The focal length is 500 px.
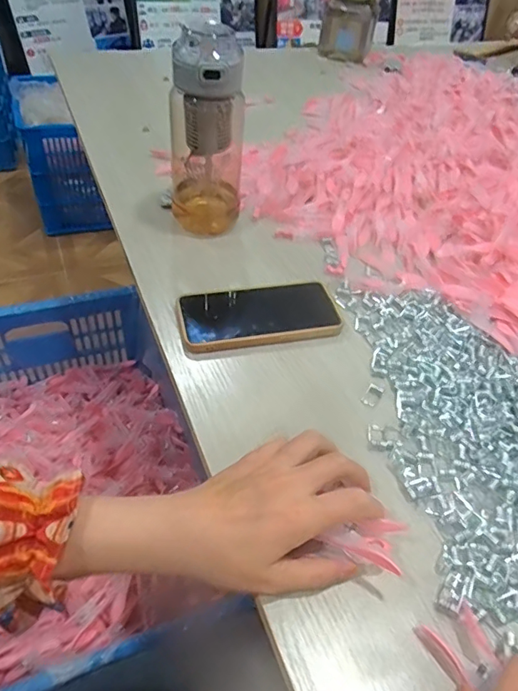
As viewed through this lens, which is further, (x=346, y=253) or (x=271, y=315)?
(x=346, y=253)

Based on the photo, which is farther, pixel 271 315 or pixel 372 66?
pixel 372 66

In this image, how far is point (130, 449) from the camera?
30.96 inches

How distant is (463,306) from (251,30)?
2275 millimetres

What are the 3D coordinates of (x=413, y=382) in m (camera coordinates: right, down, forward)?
(0.142, 0.034, 0.460)

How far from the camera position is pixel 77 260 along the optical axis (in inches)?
67.09

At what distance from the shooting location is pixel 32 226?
1.77 metres

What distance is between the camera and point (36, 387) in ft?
3.48

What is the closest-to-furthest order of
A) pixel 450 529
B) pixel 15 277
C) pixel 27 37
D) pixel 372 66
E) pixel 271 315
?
pixel 450 529, pixel 271 315, pixel 372 66, pixel 15 277, pixel 27 37

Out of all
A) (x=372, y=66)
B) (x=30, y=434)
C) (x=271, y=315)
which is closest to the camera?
(x=271, y=315)

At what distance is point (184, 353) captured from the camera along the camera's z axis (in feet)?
1.51

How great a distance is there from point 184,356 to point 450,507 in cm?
25.3

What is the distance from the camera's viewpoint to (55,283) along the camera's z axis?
1.62 metres

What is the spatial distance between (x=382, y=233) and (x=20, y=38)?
232.7 centimetres

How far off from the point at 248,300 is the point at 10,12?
2398 millimetres

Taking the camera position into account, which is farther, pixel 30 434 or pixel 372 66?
pixel 372 66

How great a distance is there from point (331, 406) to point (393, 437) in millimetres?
58

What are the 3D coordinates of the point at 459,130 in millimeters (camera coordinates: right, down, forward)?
(338, -363, 846)

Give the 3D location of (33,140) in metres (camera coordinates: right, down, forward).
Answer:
(-0.704, -0.639, 1.564)

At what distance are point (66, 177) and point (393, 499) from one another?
1.62 m

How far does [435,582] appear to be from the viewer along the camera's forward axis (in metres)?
0.34

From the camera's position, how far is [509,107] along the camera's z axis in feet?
3.06

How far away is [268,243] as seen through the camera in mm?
602
